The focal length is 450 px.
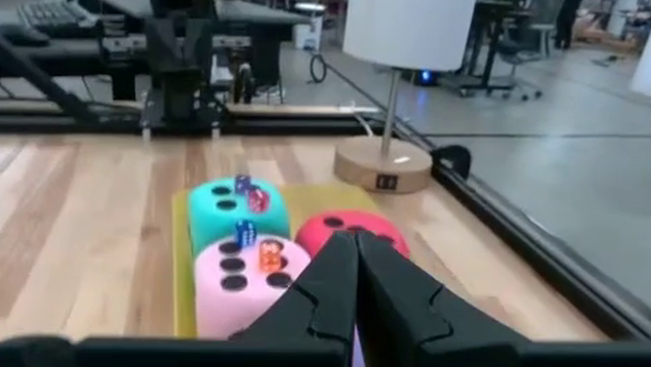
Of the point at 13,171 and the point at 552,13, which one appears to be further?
the point at 552,13

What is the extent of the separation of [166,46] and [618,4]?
5946mm

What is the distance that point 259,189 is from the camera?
1.234ft

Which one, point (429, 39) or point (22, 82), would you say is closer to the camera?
point (429, 39)

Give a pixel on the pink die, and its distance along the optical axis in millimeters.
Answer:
(242, 283), 284 millimeters

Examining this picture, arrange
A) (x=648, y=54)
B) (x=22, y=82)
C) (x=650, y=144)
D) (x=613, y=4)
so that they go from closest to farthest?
(x=22, y=82) → (x=650, y=144) → (x=648, y=54) → (x=613, y=4)

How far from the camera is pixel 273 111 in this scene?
0.840m

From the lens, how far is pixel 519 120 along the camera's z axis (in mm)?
4035

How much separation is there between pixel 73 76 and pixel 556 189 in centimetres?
272.5

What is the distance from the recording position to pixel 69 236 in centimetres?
44.5

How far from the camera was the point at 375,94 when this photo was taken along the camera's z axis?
4011 millimetres

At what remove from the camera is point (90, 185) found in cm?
54.4

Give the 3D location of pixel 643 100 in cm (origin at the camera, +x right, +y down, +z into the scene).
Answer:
(363.9, -95.7, 519.5)

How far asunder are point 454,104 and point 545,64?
212.3 centimetres

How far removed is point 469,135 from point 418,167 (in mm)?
3077

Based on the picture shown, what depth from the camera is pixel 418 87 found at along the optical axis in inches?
189.51

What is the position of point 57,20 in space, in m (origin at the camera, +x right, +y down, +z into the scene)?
(-0.607, -0.369, 0.991)

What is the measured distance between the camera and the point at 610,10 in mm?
5025
